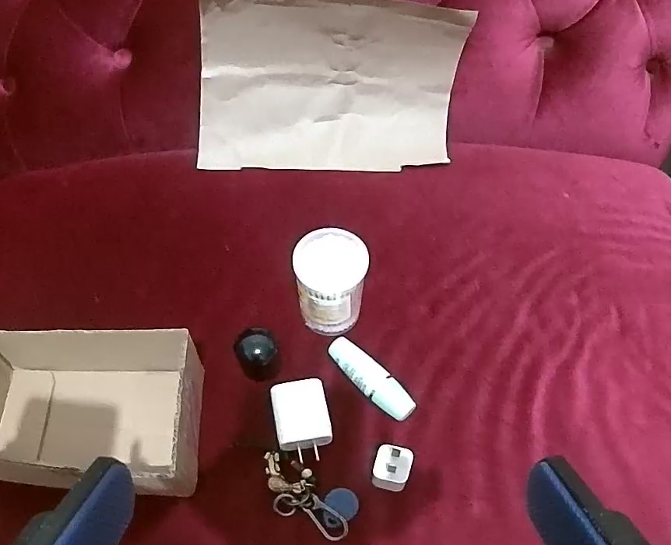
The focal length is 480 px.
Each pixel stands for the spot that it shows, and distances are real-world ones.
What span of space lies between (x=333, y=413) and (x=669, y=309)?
39.7 centimetres

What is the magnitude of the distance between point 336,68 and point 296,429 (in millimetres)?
409

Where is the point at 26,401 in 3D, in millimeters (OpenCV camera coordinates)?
(-291, 114, 371)

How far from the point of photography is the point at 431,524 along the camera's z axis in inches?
12.87

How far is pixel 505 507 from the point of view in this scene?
334mm

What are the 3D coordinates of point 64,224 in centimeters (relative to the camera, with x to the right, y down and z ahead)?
(-32.8, -6.5, 51.5)

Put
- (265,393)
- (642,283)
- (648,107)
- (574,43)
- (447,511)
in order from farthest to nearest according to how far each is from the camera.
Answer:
(648,107) > (574,43) > (642,283) > (265,393) > (447,511)

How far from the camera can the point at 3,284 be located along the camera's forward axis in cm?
45.8

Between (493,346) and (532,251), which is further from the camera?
(532,251)

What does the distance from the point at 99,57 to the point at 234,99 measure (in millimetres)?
194

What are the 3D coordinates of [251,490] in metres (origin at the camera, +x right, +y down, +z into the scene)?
(-0.067, 0.169, 0.342)

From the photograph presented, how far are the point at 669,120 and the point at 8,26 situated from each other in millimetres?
946

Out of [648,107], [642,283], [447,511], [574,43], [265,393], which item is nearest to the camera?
[447,511]

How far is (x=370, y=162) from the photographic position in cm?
56.3

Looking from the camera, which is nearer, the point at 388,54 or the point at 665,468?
the point at 665,468

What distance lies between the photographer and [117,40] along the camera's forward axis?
50.6cm

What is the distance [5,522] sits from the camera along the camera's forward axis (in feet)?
0.991

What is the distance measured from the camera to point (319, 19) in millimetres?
478

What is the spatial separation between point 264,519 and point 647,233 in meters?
0.546

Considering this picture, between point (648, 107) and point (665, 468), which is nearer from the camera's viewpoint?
point (665, 468)

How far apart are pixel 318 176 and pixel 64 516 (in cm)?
50.6

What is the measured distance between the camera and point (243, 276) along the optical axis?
1.531ft

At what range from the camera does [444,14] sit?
0.466m
